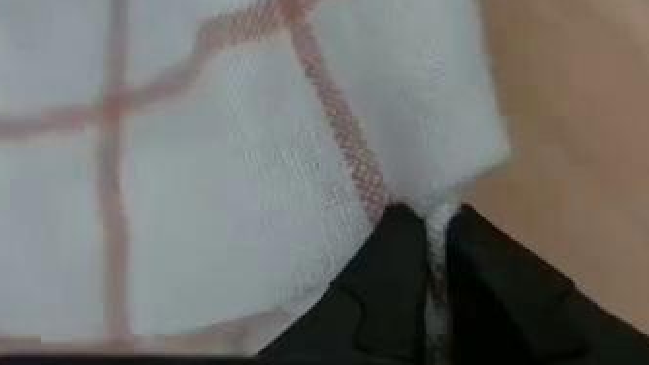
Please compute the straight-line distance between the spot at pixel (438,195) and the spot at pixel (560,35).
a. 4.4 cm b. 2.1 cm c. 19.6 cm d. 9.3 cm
d
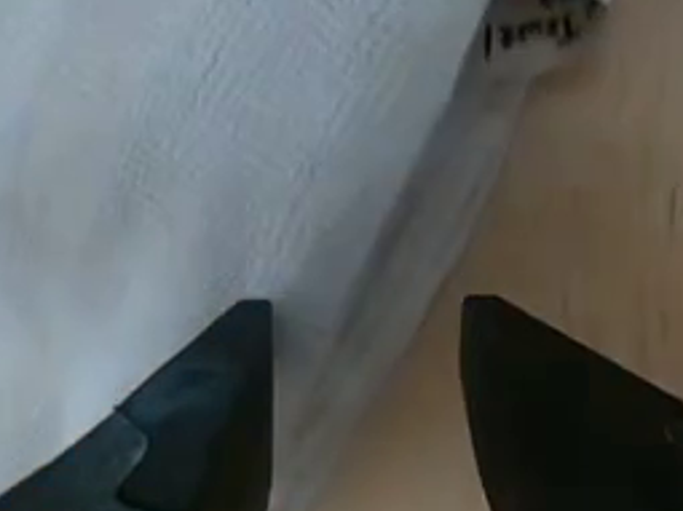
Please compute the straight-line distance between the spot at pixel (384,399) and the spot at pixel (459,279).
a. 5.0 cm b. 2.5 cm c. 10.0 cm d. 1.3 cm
b
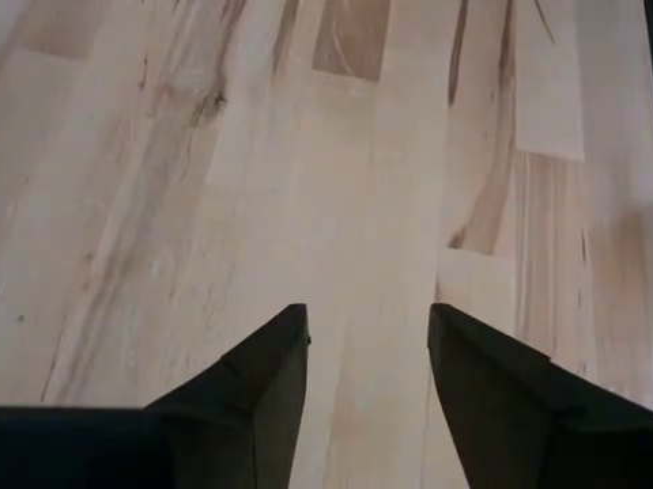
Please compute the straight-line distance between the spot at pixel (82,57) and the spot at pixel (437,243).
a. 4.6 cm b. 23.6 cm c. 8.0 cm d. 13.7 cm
b
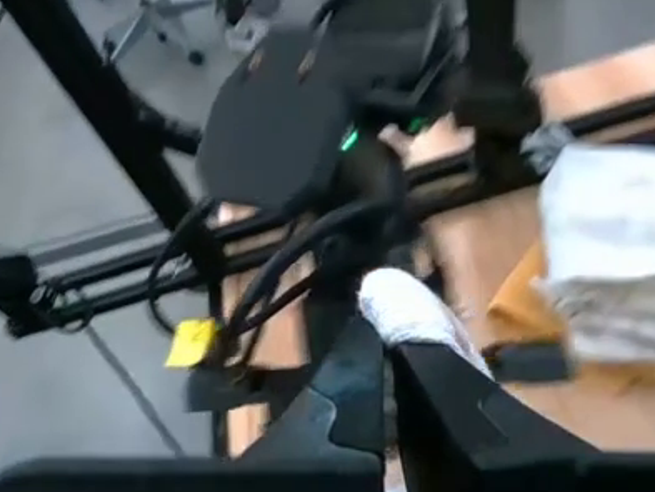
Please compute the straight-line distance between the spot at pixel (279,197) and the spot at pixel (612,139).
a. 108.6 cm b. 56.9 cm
b
